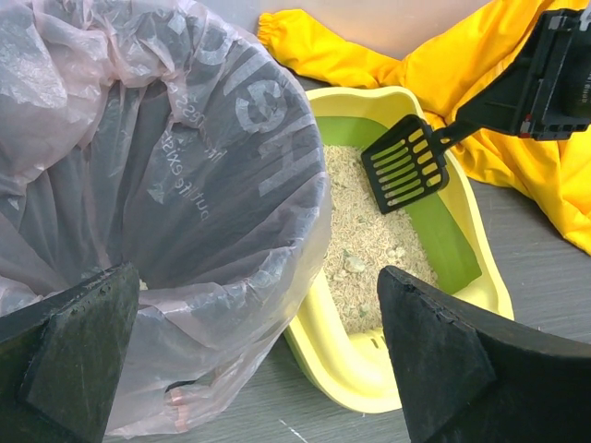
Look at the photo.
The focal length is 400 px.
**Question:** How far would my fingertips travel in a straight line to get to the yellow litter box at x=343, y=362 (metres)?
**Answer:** Around 0.241 m

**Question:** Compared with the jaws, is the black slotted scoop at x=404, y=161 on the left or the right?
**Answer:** Right

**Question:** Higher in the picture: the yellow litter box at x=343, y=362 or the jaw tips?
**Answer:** The jaw tips

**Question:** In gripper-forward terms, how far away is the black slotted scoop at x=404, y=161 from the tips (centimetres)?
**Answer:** Around 30.1 cm

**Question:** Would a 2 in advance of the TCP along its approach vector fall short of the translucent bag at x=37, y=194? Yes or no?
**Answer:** Yes

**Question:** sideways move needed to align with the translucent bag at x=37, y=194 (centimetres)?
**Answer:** Left by 16.4 cm

